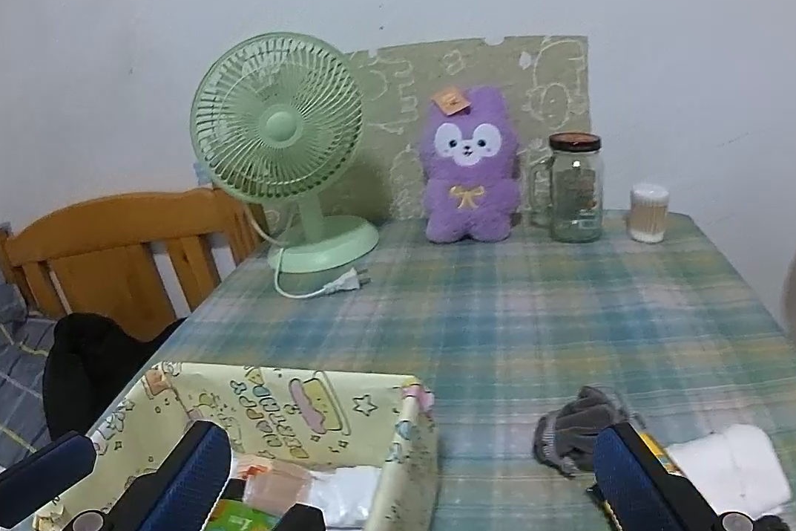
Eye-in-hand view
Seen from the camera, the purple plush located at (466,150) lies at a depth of 59.1cm.
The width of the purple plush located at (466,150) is 12.5cm.
